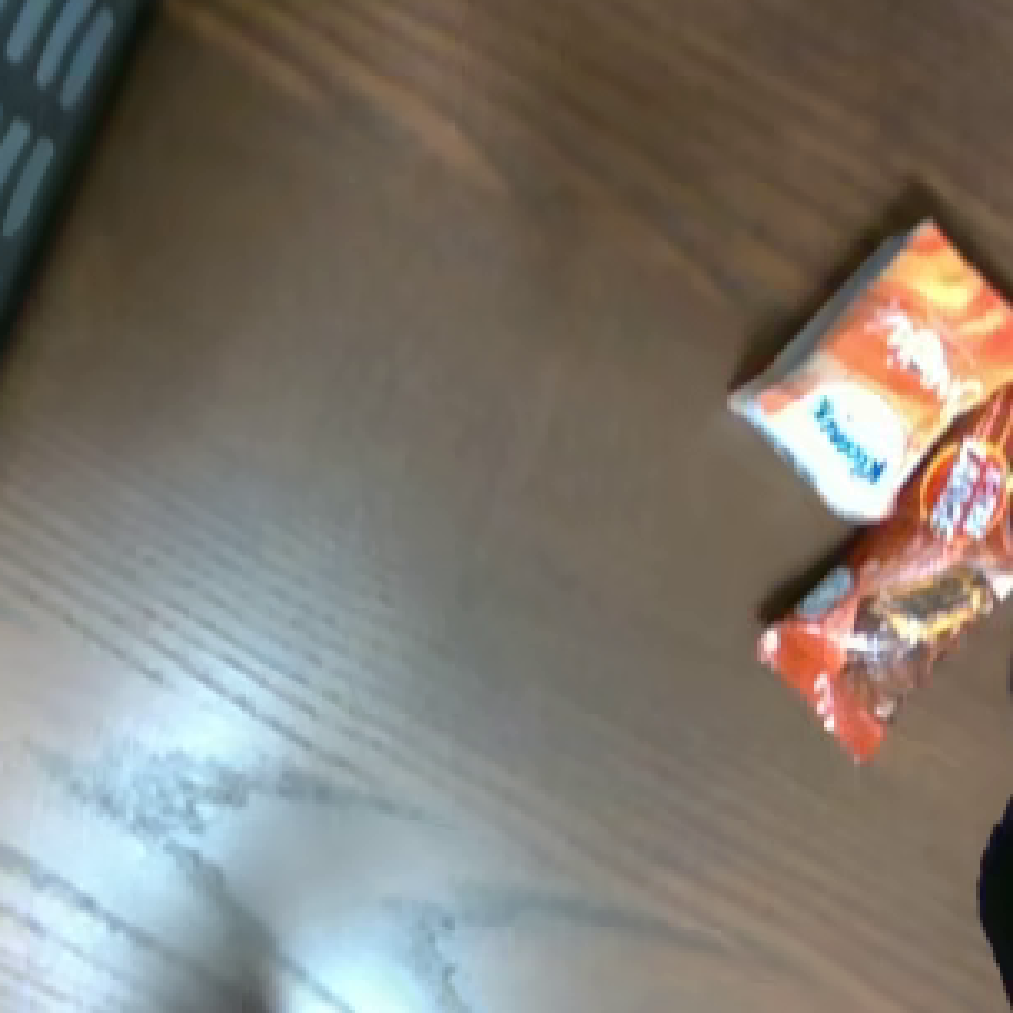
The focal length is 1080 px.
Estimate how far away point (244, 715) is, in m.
0.339
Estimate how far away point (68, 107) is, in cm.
28.1
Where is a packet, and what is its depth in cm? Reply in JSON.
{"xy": [915, 343], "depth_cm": 29.8}
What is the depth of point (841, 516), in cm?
33.5
